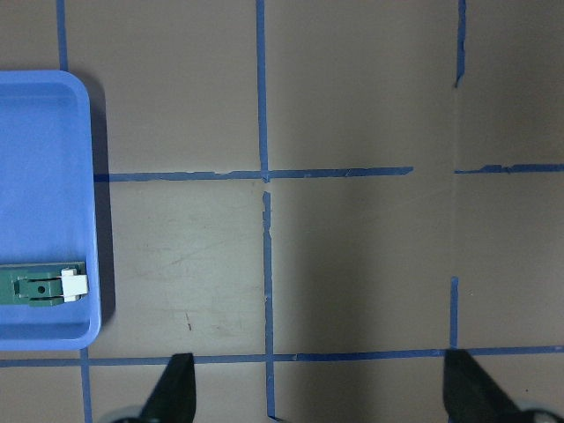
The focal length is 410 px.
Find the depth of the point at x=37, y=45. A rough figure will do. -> From where the picture was taken, the point at x=37, y=45 is about 49 centimetres away.
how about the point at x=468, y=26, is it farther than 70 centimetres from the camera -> no
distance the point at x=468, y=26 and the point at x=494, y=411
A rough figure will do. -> The point at x=494, y=411 lies at a distance from the point at x=468, y=26 of about 50 centimetres.
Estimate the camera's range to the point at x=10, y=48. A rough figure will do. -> The estimated depth of the point at x=10, y=48 from the camera is 49 centimetres.
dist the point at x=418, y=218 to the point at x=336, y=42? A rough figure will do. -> Straight-line distance, the point at x=418, y=218 to the point at x=336, y=42: 24 centimetres.
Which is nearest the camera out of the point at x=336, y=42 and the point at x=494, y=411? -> Comparing the point at x=336, y=42 with the point at x=494, y=411, the nearer to the camera is the point at x=494, y=411.
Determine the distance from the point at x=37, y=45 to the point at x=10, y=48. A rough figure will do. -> As the crow flies, the point at x=37, y=45 to the point at x=10, y=48 is 3 centimetres.
